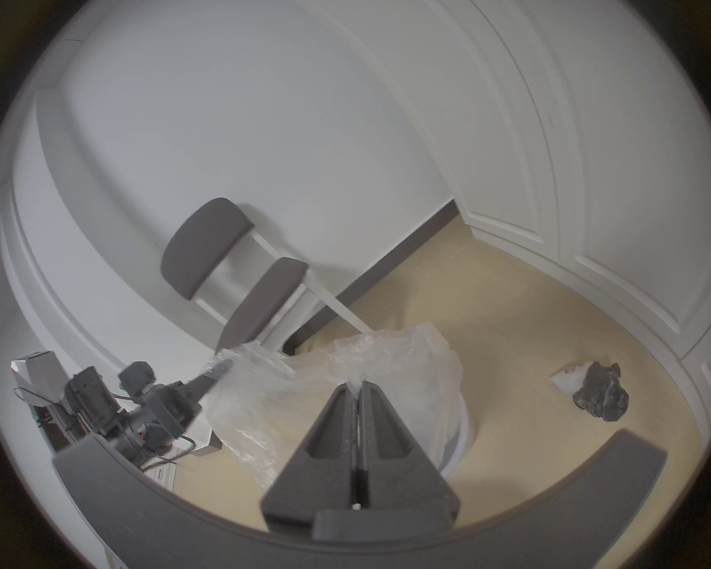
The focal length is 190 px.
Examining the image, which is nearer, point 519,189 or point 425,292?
point 519,189

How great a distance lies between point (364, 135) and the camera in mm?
633

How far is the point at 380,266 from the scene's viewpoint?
36.37 inches

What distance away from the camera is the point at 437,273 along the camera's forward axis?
73.9 centimetres

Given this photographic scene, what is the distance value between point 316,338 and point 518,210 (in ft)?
3.26

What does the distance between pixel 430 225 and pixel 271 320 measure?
0.83 meters

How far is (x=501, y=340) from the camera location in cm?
42.4

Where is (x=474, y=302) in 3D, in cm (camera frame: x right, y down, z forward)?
(38.1, 5.4, 55.3)

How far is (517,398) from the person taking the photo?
1.030ft

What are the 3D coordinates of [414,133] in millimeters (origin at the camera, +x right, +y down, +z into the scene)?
(251, -646, 659)

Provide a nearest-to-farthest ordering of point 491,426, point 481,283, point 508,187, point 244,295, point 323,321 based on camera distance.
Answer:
point 491,426
point 508,187
point 481,283
point 244,295
point 323,321

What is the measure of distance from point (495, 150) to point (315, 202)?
633 mm

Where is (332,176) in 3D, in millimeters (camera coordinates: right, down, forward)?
(-90, -430, 691)

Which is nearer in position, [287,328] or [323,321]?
[287,328]

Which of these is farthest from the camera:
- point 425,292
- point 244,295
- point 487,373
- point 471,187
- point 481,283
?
point 244,295

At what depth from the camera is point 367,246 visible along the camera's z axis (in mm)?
871

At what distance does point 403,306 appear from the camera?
0.75 m

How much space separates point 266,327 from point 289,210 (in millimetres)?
518

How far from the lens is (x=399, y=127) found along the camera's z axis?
638 millimetres

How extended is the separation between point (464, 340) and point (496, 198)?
0.41 m

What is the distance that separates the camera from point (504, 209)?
420 mm

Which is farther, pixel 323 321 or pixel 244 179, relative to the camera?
pixel 323 321

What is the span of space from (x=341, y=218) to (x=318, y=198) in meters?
0.13
